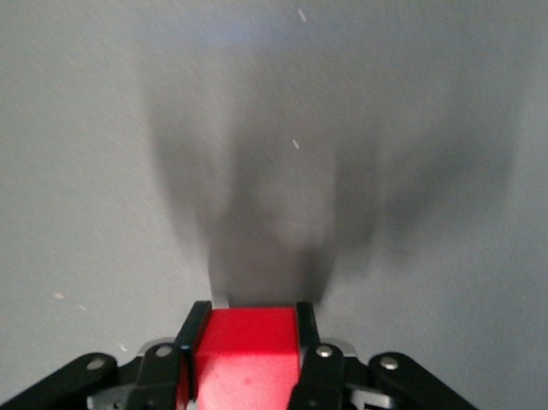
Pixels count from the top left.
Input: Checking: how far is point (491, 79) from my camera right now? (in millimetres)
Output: about 134 millimetres
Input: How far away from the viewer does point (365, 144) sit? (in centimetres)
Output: about 14.5 centimetres
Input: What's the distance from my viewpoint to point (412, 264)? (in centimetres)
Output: about 16.2 centimetres
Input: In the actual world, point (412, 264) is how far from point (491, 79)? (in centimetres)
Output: about 8.0 centimetres
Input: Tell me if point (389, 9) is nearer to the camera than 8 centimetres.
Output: no
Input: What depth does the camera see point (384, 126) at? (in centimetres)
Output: about 14.2 centimetres
